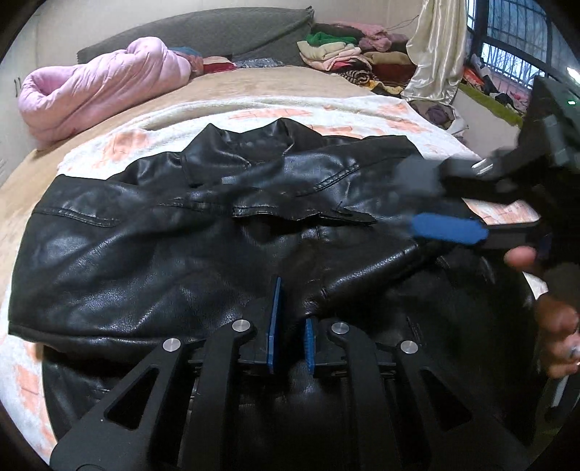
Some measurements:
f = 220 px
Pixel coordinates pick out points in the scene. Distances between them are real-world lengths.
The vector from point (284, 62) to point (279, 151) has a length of 183 centimeters.
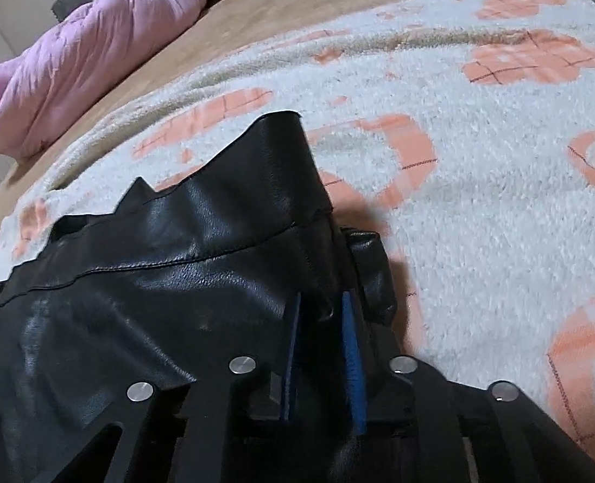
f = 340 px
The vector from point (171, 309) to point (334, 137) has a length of 15 centimeters.
